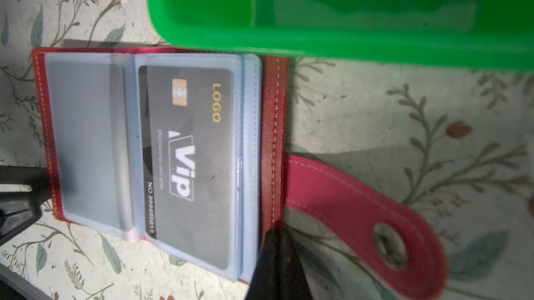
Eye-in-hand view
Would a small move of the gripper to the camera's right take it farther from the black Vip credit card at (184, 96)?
yes

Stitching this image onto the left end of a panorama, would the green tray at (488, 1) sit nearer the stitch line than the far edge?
yes

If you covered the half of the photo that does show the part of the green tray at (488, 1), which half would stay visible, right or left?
left

